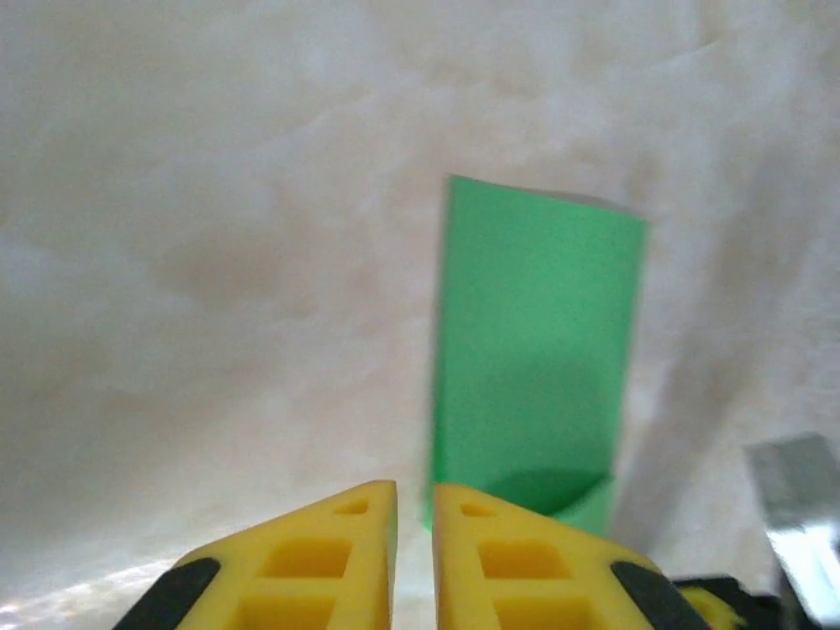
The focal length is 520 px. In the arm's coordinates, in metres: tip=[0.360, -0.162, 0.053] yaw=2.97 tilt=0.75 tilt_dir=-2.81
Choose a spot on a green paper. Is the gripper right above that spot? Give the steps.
Green paper: pixel (541, 269)
Going straight down, the gripper lands at: (311, 446)
Gap right in the image ≈ 0.082 m
Gap up in the image ≈ 0.042 m
Image right, in the arm's axes = (cos(yaw), sin(yaw)) = (cos(2.97), sin(2.97)) = (-0.985, 0.171)
Image up, in the arm's axes = (-sin(yaw), cos(yaw)) = (-0.171, -0.985)
Move = gap right × image right + gap up × image up = 0.082 × (-0.985, 0.171) + 0.042 × (-0.171, -0.985) = (-0.088, -0.027) m
Target = tip + move = (0.360, -0.162) + (-0.088, -0.027) = (0.272, -0.189) m
Length of the move = √((-0.088)² + (-0.027)²) = 0.092 m
Lined up (within 0.02 m)? 0.092 ≥ 0.02, so no
